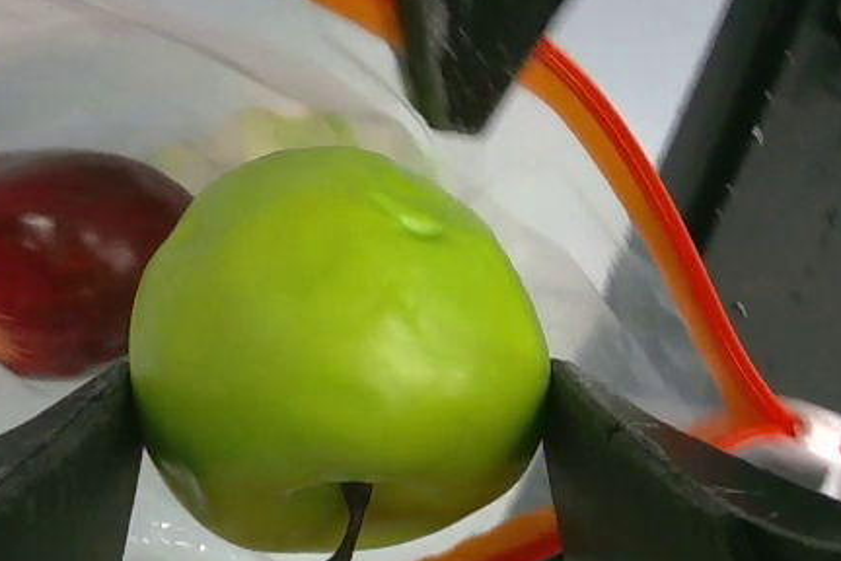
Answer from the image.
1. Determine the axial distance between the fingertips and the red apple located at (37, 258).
5.8 centimetres
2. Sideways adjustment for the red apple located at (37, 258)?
Left by 8.7 centimetres
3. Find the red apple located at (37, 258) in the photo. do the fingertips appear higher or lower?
Lower
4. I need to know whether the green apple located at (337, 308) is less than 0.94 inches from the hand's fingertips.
No
